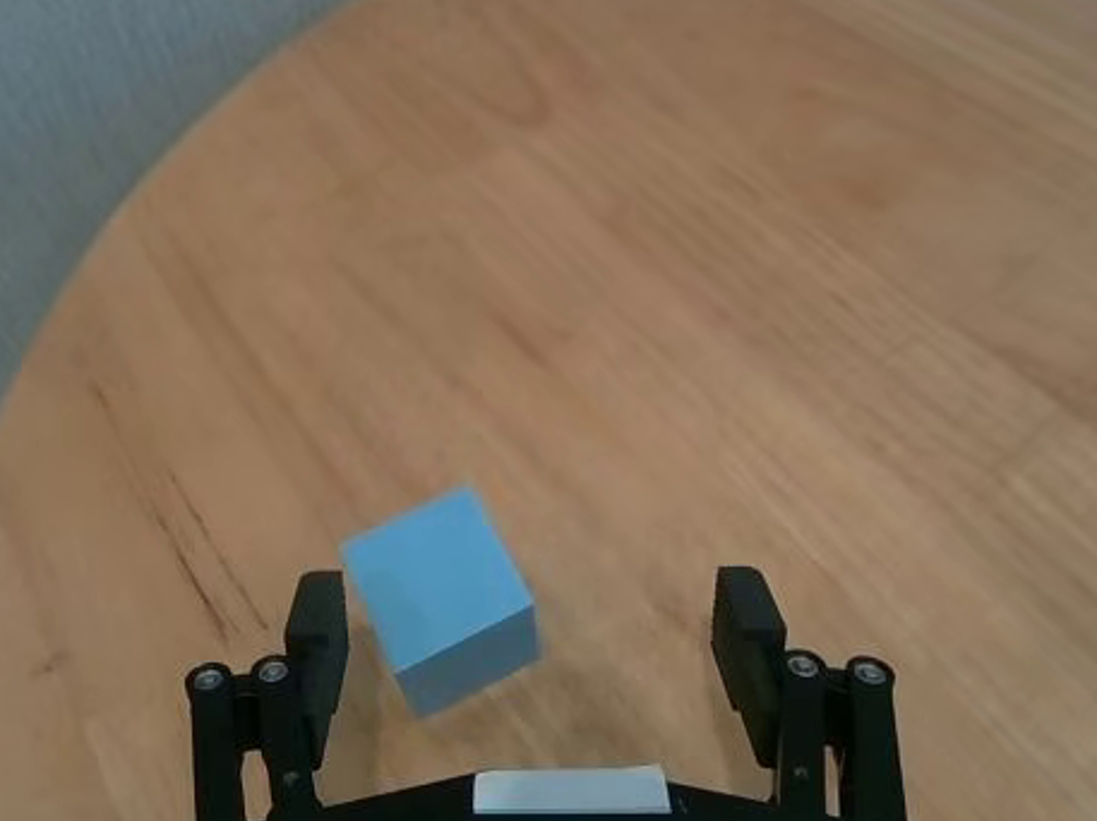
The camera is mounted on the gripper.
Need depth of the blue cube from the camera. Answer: 0.181 metres
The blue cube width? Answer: 0.029 metres
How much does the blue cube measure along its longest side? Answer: 0.041 metres
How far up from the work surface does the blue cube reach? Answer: 0.031 metres
